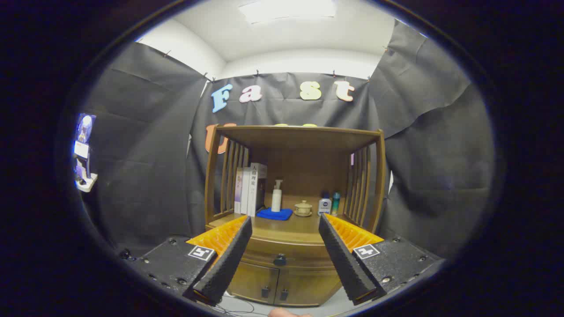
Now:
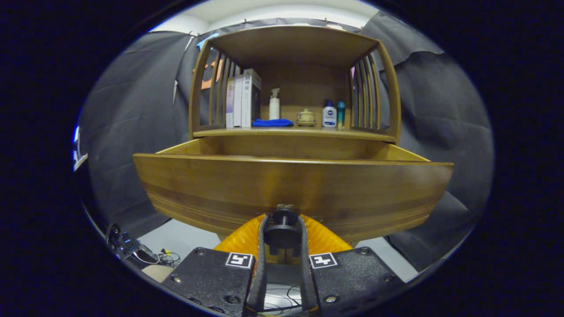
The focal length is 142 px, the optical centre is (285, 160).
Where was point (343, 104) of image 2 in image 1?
[338, 195]
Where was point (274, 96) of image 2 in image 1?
[277, 187]
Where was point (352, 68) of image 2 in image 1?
[352, 154]
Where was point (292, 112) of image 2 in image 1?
[292, 201]
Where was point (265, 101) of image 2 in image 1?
[269, 190]
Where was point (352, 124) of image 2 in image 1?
[344, 212]
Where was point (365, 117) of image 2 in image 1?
[354, 209]
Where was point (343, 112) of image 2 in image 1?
[337, 201]
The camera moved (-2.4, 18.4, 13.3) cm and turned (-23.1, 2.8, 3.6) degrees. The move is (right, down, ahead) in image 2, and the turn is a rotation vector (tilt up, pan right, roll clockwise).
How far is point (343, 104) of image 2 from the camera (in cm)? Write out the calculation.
Same point in image 1: (338, 195)
Lens distortion: too large to triangulate
Estimated depth ~ 54.3 cm
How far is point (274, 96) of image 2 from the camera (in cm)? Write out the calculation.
Same point in image 1: (277, 187)
Lens distortion: too large to triangulate
Estimated depth ~ 56.0 cm
